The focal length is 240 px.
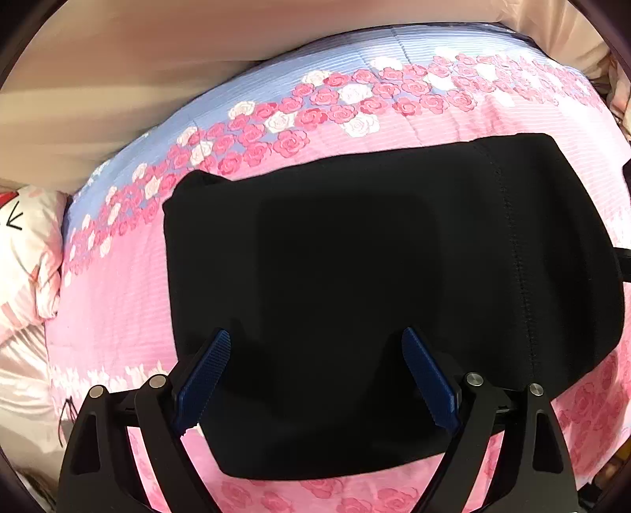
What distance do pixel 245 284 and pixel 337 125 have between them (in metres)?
0.206

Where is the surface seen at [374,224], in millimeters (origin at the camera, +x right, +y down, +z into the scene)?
(36, -25, 148)

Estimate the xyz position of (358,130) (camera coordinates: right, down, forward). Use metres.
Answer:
(0.046, -0.148, 0.237)

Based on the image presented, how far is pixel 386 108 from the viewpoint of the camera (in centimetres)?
23.5

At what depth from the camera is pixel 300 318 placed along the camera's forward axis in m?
0.144

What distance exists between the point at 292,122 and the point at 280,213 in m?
0.175

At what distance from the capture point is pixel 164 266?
0.840 ft

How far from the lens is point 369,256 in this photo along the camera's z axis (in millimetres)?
145

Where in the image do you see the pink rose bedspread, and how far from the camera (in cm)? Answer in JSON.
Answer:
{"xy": [130, 308], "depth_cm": 25.9}

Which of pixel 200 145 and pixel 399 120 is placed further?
pixel 200 145

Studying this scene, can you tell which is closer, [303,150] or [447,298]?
[447,298]

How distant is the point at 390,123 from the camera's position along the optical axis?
0.229m

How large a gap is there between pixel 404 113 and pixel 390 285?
0.214m

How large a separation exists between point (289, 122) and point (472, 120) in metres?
0.223

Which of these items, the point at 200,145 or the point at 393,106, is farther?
the point at 200,145

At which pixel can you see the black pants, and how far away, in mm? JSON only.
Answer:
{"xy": [375, 296], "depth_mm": 139}

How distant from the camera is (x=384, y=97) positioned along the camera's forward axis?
0.791ft

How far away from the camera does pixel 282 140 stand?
25.8cm

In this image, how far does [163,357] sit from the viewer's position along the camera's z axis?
0.741 ft
